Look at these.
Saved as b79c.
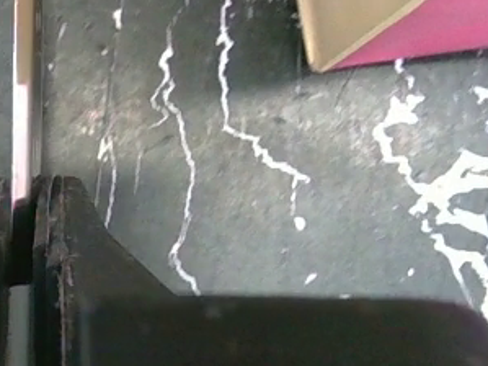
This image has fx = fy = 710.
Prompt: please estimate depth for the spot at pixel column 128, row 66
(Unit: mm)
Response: 153 mm.

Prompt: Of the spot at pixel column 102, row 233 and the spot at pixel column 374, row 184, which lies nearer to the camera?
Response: The spot at pixel column 102, row 233.

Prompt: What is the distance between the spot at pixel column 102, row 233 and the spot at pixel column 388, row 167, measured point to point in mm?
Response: 74 mm.

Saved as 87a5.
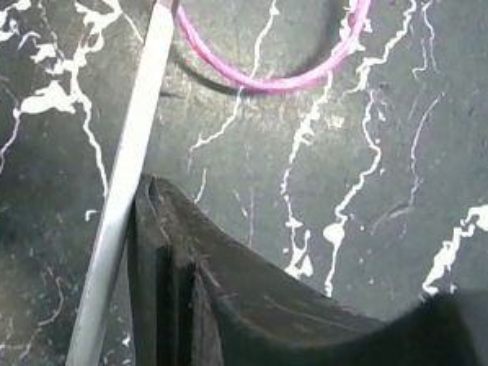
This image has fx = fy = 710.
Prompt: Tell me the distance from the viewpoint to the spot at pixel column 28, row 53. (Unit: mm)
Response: 240 mm.

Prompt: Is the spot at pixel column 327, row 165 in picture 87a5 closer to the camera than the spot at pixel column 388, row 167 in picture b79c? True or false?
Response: False.

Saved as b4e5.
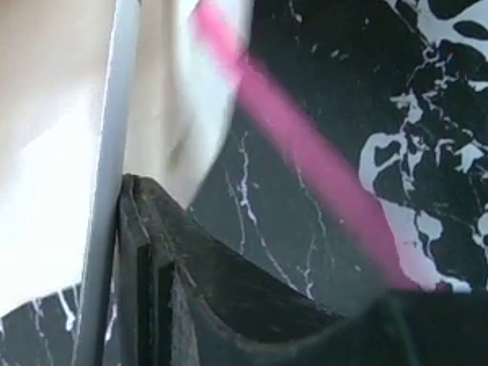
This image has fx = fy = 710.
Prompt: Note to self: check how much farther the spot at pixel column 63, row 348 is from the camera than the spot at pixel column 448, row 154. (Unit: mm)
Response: 169 mm.

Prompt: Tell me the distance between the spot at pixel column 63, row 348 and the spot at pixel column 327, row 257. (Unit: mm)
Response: 196 mm.

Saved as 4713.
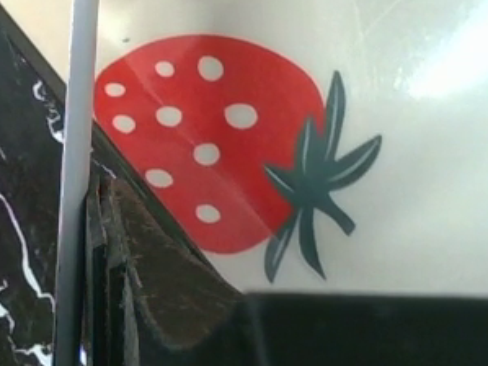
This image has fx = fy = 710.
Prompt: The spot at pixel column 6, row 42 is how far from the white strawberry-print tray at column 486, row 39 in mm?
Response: 159 mm.

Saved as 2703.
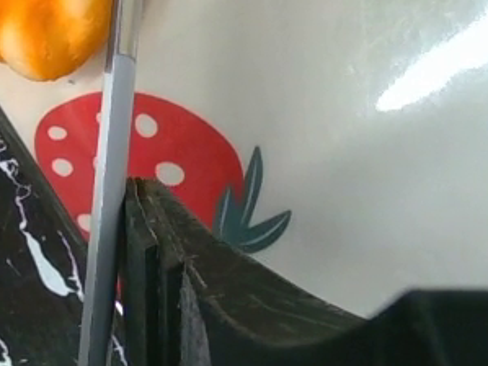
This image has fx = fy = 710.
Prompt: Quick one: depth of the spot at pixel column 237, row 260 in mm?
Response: 104 mm.

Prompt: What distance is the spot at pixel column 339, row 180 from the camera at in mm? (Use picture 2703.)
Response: 197 mm.

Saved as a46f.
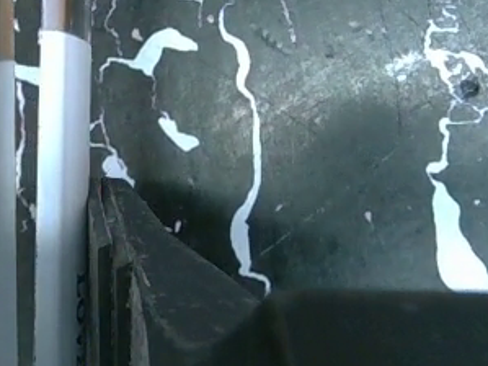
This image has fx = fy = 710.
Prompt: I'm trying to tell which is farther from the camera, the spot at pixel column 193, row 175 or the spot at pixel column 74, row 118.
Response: The spot at pixel column 193, row 175.

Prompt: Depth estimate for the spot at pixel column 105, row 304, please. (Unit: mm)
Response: 119 mm.

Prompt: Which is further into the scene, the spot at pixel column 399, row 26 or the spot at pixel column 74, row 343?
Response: The spot at pixel column 399, row 26.

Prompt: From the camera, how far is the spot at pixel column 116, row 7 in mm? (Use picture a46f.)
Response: 169 mm.

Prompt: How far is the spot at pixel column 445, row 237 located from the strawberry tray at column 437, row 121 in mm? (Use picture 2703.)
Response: 28 mm.

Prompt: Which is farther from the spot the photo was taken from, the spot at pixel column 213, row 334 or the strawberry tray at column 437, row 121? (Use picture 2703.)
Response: The strawberry tray at column 437, row 121.

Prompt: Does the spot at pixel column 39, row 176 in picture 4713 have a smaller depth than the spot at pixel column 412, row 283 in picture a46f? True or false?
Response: False.

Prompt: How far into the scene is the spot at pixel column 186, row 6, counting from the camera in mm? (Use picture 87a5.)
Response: 252 mm.

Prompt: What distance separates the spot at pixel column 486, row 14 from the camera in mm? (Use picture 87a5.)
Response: 278 mm.

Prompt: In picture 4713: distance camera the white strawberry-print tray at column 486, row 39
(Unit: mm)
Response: 176 mm.

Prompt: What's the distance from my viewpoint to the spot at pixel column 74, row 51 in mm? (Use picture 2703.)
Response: 204 mm.

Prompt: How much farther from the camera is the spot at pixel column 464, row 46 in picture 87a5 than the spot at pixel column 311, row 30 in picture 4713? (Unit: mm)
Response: 83 mm.

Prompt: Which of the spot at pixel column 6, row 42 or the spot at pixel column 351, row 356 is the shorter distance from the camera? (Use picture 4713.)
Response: The spot at pixel column 351, row 356.

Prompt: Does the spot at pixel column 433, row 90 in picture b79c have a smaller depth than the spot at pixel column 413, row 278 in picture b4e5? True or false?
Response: True.

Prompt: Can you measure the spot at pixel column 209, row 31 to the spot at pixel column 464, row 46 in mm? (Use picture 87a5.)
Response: 92 mm.

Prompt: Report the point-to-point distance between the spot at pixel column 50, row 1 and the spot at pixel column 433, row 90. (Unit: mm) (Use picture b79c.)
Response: 85 mm.

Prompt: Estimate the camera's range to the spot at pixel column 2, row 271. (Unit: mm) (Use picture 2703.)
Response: 260 mm.

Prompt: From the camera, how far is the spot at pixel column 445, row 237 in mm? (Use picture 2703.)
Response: 189 mm.

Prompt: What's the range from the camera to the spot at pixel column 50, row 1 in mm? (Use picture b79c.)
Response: 150 mm.

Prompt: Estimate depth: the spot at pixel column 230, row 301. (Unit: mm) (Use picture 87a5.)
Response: 86 mm.

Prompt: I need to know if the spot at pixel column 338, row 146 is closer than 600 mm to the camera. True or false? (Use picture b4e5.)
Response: True.

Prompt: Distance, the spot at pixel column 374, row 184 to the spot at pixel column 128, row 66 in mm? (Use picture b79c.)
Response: 58 mm.

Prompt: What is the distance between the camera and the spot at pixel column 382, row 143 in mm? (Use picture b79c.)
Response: 163 mm.

